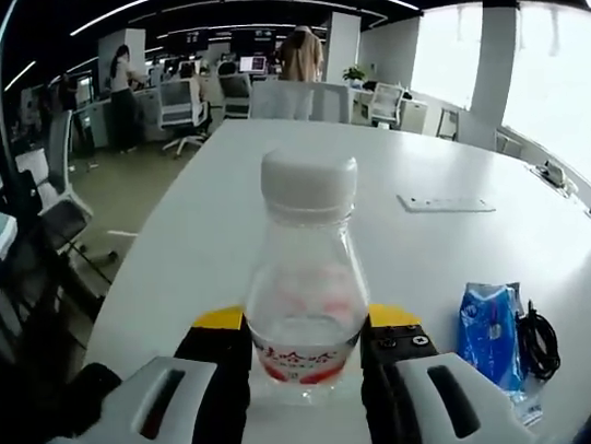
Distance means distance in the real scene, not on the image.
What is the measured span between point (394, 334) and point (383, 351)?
0.012 meters

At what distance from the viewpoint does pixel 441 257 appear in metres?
0.287

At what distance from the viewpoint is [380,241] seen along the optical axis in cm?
31.2

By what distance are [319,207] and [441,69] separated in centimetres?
405.4

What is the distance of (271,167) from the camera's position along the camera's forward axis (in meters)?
0.064

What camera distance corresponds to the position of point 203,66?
8.231ft

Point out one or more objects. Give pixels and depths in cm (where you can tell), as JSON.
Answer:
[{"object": "packet", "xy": [489, 323]}, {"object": "clear water bottle", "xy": [306, 273]}, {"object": "flat white strip", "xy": [446, 203], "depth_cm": 40.7}]

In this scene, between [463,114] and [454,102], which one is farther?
[454,102]

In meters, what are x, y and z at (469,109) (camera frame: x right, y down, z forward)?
(2.295, -1.446, 2.139)

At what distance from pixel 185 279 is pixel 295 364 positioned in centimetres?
19.6

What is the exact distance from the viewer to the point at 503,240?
1.046 ft

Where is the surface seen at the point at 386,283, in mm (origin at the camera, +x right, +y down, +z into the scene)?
(107, 75, 253)

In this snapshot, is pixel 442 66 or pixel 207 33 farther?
pixel 442 66

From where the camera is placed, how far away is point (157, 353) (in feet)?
0.538

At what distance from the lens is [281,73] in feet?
7.323

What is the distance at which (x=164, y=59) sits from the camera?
2.317m

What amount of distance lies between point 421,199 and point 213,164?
1.470ft

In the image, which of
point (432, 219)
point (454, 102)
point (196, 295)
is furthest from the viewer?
point (454, 102)
